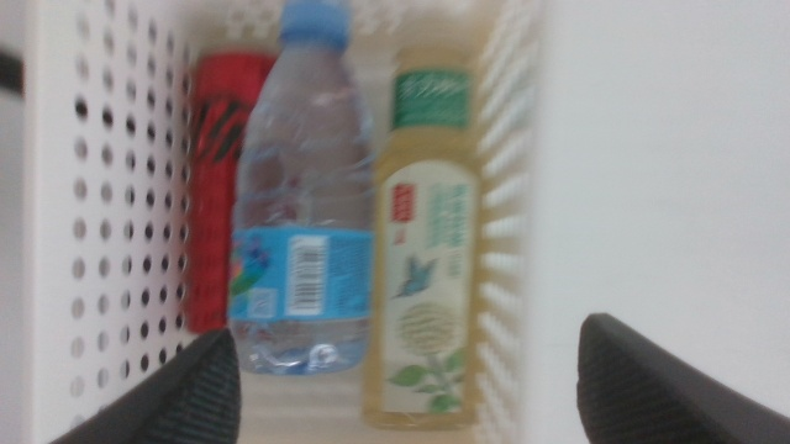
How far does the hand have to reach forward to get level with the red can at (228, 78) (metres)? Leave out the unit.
0.194
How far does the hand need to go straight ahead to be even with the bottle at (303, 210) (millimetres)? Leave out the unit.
126
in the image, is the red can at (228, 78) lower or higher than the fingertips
higher
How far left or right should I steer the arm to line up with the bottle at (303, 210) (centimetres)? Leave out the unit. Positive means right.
-4.4
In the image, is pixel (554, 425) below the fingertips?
yes
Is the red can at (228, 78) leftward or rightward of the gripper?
left
